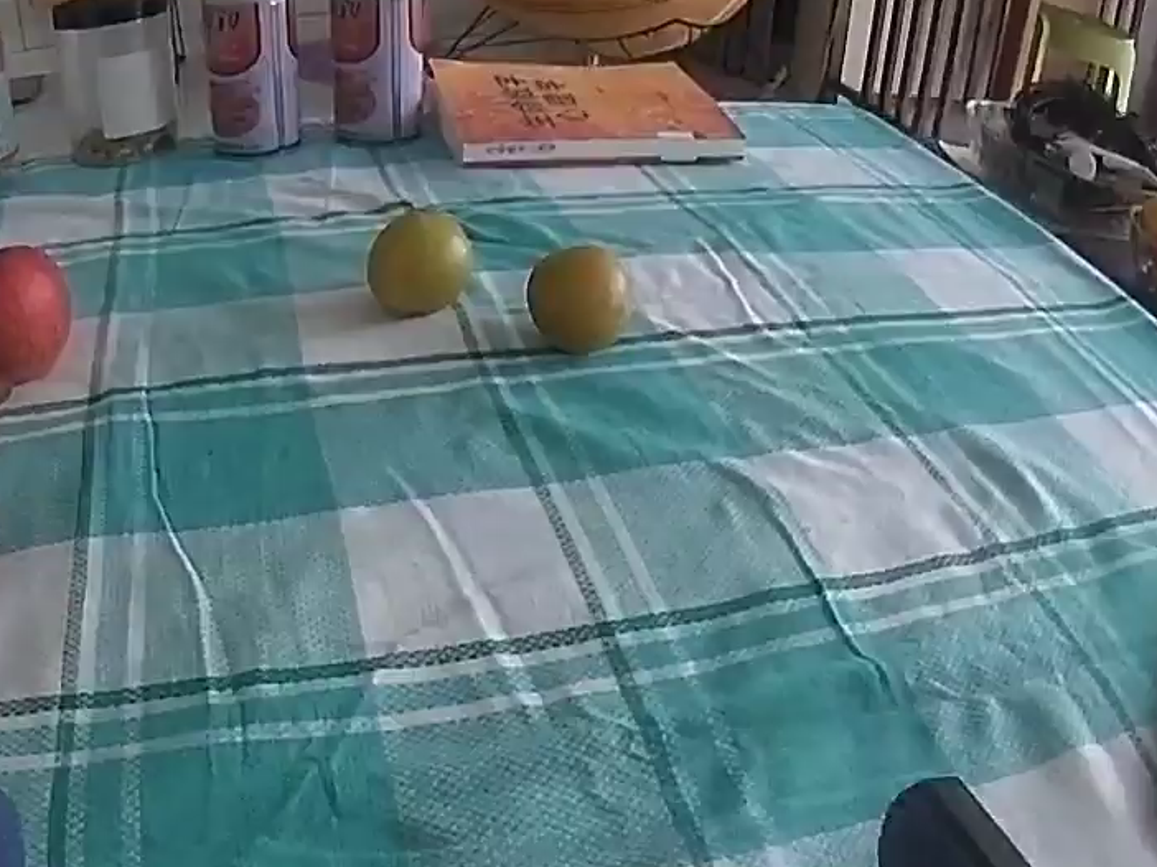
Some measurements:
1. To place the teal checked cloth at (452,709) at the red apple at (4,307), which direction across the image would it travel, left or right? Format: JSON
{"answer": "left"}
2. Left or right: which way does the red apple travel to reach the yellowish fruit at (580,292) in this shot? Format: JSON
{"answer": "right"}
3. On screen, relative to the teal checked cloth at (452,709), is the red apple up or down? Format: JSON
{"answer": "up"}
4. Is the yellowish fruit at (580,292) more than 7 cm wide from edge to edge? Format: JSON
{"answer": false}
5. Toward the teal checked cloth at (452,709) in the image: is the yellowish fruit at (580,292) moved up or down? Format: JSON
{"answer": "down"}
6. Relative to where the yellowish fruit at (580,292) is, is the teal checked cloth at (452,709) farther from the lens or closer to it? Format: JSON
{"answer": "closer"}
